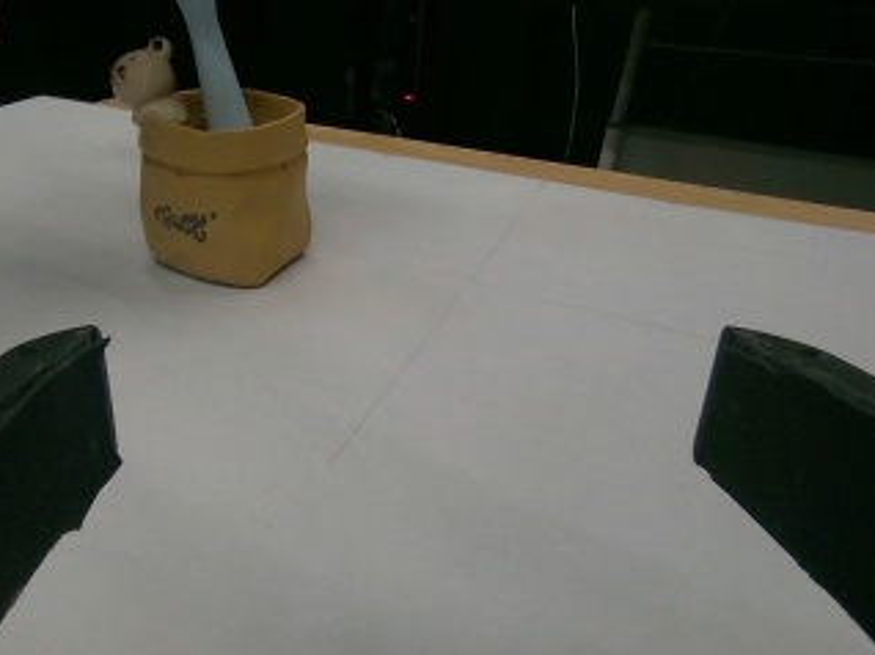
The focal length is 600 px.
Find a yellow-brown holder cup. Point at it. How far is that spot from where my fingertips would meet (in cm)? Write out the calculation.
Where the fingertips would meet: at (401, 364), depth ≈ 11.2 cm
Yellow-brown holder cup: at (224, 185), depth ≈ 26.0 cm
Forward = object depth - fingertip depth = 26.0 - 11.2 = 14.8 cm
Right of the fingertips ≈ -6.5 cm
Down from the fingertips ≈ -6.9 cm
Total distance = √(forward² + right² + down²) = √(14.8² + (-6.5)² + (-6.9)²) = 17.6 cm
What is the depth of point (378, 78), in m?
1.865
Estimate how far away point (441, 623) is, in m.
0.152
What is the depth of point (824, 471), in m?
0.069
